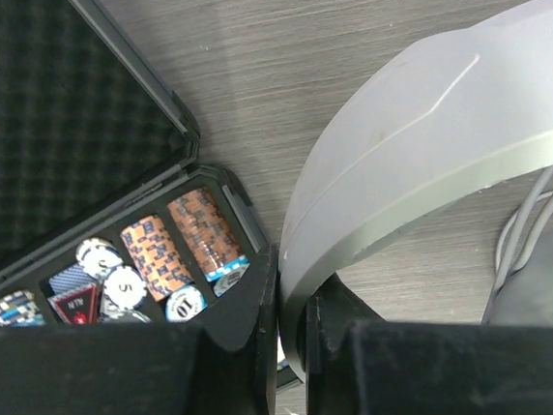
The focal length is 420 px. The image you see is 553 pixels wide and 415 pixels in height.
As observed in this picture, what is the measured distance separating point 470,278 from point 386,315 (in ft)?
0.281

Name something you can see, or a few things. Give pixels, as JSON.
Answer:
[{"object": "band", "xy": [466, 99]}]

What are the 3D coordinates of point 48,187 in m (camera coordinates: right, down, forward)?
(-0.201, -0.018, 0.378)

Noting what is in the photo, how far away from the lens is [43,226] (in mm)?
399

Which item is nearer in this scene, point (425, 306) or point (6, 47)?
point (6, 47)

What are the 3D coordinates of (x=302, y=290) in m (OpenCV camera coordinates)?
(0.006, 0.020, 0.100)

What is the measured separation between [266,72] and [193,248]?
17.9 cm

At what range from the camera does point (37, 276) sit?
16.01 inches

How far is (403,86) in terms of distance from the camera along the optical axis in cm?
9.1

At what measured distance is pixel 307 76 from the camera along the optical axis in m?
0.392

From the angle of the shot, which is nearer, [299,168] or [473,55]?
[473,55]

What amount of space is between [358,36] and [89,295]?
34.2cm

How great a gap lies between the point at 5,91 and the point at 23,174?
0.249 ft

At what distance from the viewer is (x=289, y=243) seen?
10.7 centimetres

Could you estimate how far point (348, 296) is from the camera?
0.097 meters

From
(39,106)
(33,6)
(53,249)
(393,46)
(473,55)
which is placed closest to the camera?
(473,55)

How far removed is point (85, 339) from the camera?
0.034 meters

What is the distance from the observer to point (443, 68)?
3.29 inches
